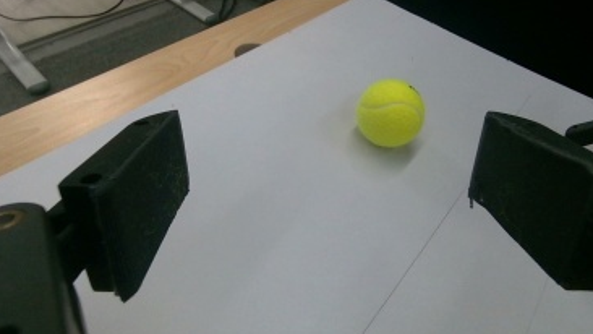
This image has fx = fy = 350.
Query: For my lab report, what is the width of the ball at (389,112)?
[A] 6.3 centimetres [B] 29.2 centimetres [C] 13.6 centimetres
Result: A
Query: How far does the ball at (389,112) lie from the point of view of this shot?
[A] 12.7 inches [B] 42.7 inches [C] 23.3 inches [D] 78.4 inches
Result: A
